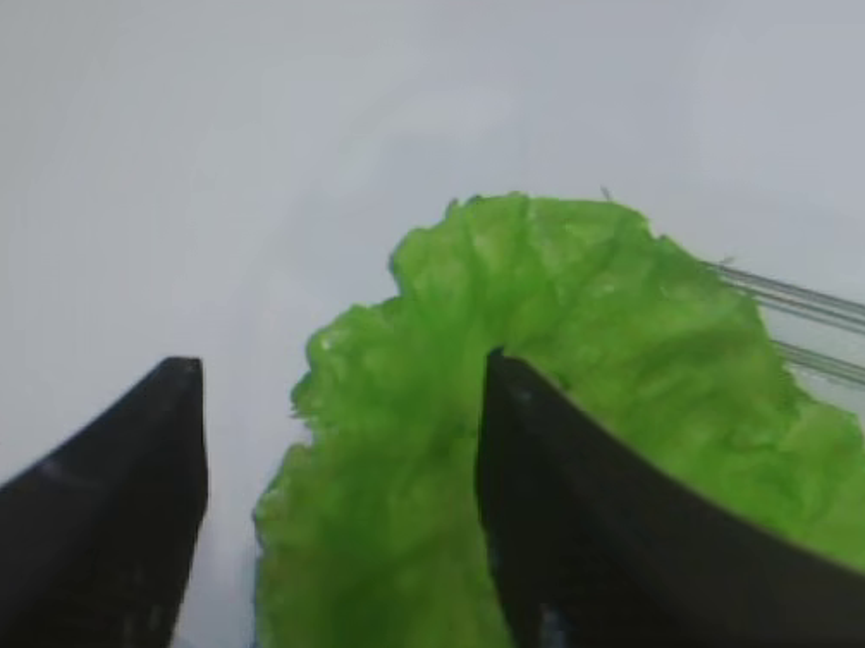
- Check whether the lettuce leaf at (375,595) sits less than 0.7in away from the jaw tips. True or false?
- false
